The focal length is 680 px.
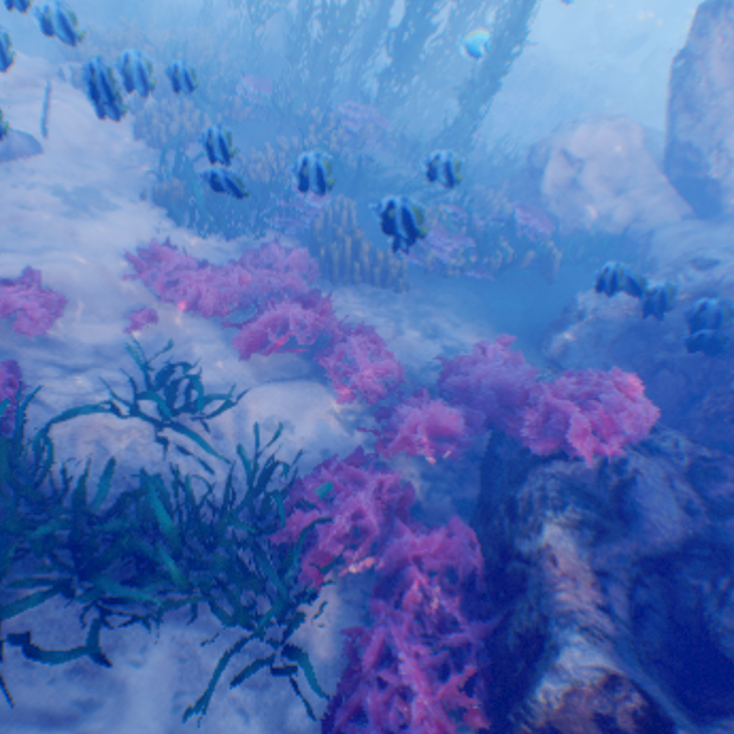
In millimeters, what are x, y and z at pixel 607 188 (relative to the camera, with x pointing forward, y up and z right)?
(15418, 3729, 4875)

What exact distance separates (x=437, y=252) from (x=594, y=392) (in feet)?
18.0

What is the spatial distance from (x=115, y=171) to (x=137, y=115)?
1461mm

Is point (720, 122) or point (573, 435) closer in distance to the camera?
point (573, 435)

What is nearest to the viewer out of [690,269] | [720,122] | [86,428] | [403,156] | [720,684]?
[720,684]

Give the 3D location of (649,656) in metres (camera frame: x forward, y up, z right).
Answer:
(6.23, -2.49, 2.36)

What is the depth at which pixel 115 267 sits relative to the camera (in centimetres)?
1003

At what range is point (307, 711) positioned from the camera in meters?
5.55

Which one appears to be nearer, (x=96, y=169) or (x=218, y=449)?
(x=218, y=449)

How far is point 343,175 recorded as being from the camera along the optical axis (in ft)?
45.1

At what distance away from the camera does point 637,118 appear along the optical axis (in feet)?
105

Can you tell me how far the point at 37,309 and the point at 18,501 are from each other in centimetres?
312

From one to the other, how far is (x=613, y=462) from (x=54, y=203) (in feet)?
30.7

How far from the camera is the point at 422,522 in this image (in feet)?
24.1

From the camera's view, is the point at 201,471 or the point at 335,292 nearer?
the point at 201,471

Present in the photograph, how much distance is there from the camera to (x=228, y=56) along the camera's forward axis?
1963 centimetres

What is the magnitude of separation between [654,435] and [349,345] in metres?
3.75

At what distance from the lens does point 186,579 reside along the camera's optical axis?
19.5 feet

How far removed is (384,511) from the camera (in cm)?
724

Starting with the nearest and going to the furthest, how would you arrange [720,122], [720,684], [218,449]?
[720,684] → [218,449] → [720,122]

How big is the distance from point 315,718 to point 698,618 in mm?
3520

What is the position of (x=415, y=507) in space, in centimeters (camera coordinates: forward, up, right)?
(771, -157, 48)

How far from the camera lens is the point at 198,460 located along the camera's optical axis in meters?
7.24
